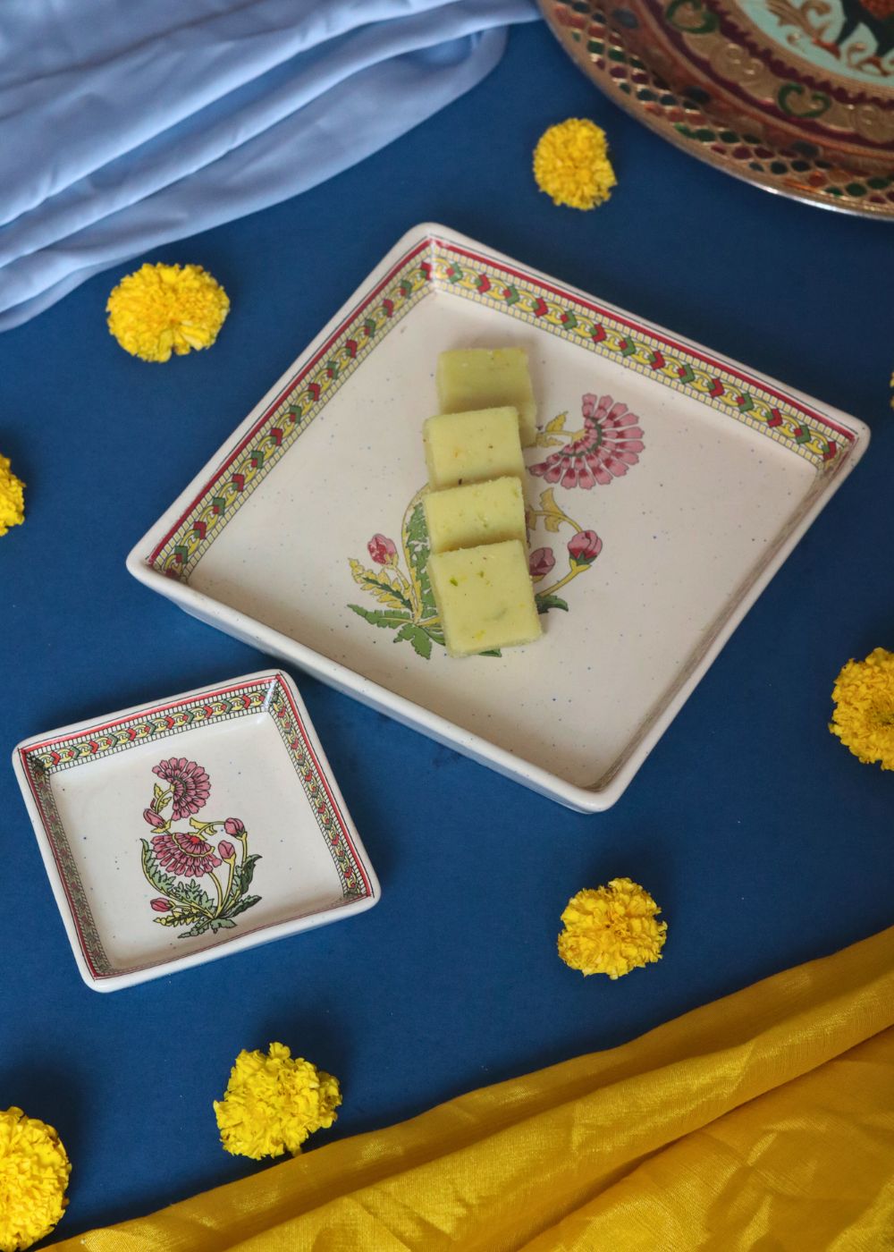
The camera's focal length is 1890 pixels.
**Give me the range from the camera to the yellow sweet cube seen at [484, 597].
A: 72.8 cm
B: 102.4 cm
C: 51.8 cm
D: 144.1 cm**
A

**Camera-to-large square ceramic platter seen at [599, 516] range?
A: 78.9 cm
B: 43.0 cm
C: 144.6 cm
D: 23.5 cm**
A

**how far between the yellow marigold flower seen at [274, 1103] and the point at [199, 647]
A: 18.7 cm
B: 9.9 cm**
A

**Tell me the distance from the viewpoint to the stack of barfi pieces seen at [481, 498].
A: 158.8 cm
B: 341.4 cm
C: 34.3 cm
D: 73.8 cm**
D

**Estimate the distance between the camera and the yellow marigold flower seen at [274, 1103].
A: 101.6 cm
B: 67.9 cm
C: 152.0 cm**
B

